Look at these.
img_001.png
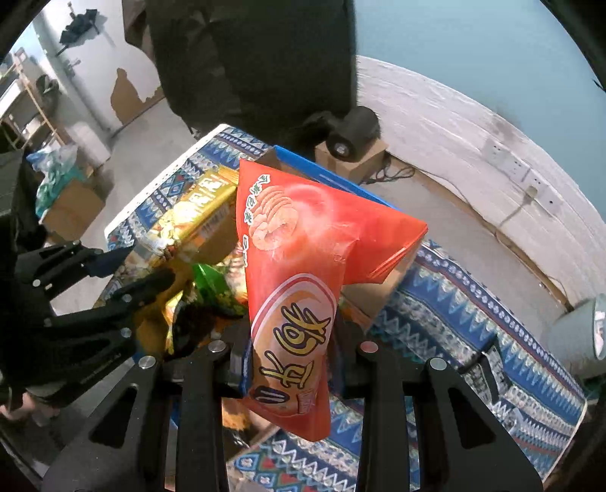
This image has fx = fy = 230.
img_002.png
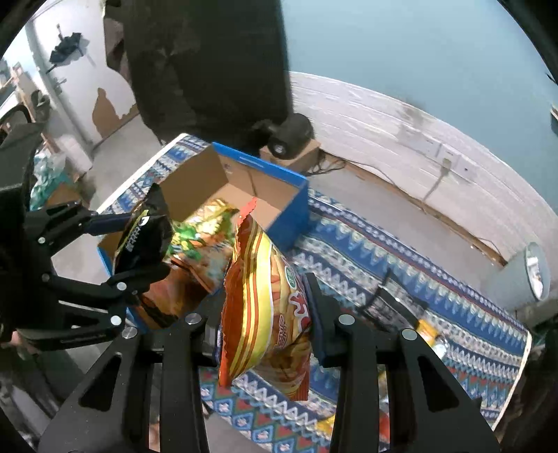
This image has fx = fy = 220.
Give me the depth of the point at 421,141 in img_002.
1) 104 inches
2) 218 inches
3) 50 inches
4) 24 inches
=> 4
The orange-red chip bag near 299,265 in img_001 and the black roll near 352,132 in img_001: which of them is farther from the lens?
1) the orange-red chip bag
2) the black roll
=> 2
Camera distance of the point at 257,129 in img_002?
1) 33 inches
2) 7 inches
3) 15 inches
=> 1
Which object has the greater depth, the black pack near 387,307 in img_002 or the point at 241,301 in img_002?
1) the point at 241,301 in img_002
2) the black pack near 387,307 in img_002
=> 2
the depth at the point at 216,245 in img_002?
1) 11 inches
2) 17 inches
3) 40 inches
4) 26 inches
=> 1
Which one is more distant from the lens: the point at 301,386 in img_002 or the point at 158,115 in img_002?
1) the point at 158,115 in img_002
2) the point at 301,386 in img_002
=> 1
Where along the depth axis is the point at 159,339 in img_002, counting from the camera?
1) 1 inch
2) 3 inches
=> 2
